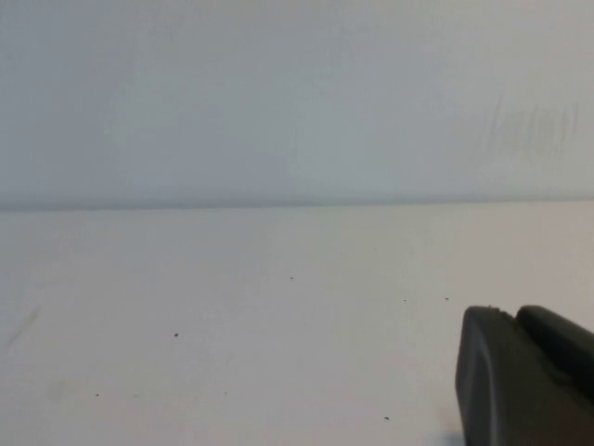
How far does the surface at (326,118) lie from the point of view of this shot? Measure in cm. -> The surface at (326,118) sits about 68 cm away.
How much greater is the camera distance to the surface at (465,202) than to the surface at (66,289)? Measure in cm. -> About 19 cm further away.
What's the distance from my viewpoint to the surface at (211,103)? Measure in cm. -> 66 cm or so.
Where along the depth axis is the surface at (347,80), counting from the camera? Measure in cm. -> Looks like 66 cm.
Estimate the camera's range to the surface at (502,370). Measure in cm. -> 9 cm, roughly.
